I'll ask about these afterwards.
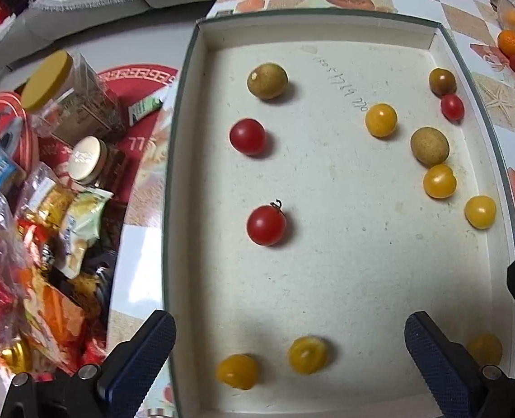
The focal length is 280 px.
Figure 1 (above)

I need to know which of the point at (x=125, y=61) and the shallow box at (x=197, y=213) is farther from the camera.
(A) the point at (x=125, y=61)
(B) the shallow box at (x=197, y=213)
(A) the point at (x=125, y=61)
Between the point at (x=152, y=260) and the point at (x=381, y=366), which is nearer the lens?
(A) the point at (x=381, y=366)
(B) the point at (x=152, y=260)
(A) the point at (x=381, y=366)
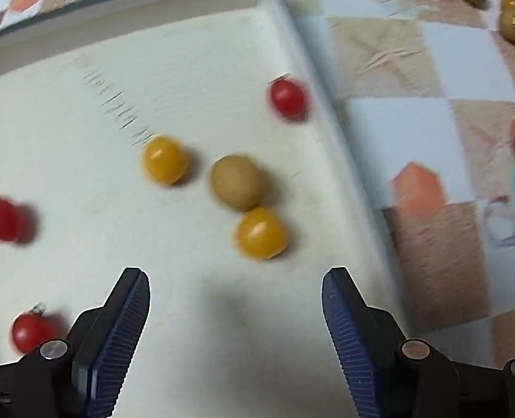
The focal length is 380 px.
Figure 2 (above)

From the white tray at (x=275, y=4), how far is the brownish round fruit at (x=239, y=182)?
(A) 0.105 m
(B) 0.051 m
(A) 0.105 m
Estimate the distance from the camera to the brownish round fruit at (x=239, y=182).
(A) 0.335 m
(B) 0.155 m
(B) 0.155 m
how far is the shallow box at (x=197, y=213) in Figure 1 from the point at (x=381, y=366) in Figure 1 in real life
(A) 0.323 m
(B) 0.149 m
(B) 0.149 m
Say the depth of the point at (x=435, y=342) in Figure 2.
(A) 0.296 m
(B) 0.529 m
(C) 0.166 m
(C) 0.166 m
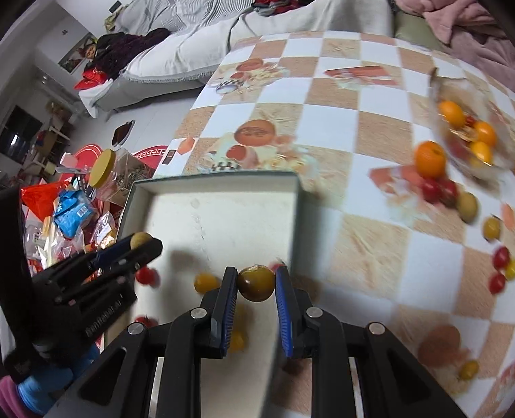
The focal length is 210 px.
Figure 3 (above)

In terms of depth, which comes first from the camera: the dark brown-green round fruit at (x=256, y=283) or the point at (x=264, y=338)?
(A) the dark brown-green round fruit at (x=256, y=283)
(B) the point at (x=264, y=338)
(A) the dark brown-green round fruit at (x=256, y=283)
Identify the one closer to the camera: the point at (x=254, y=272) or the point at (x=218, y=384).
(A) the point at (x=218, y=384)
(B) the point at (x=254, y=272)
(B) the point at (x=254, y=272)
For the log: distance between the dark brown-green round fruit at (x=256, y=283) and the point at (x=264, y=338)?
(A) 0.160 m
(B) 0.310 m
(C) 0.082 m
(C) 0.082 m
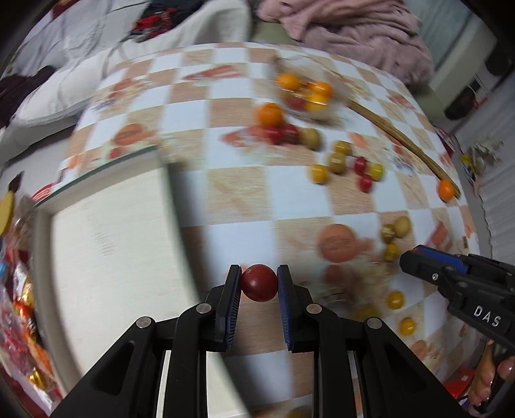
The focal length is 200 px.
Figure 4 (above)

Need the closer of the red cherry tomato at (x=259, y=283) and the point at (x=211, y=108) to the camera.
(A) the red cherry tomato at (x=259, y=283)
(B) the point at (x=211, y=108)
(A) the red cherry tomato at (x=259, y=283)
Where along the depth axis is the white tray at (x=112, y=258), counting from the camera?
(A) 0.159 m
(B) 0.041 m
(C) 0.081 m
(A) 0.159 m
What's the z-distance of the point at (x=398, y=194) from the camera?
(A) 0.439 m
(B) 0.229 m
(B) 0.229 m
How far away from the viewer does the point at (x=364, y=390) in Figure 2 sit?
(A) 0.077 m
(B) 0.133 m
(A) 0.077 m
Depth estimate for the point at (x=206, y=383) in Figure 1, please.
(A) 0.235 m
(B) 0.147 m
(B) 0.147 m
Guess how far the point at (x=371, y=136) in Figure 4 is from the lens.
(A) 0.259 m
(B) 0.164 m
(A) 0.259 m
